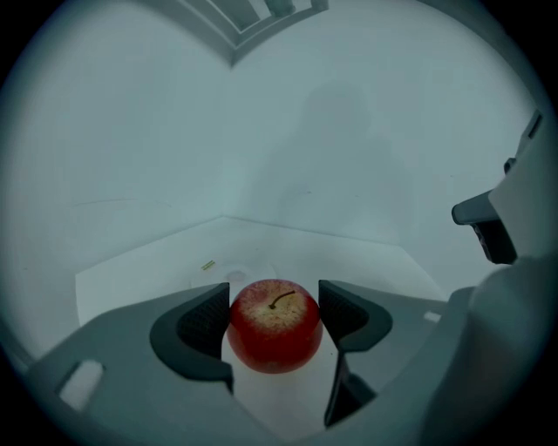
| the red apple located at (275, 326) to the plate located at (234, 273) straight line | 221 mm |
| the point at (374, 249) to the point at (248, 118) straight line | 696 mm |
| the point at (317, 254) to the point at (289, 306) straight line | 304 mm |
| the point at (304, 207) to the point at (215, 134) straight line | 487 mm |
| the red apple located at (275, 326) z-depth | 68 mm |
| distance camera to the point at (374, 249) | 398 mm |
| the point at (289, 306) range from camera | 80 mm |
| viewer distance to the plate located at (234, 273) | 263 mm |
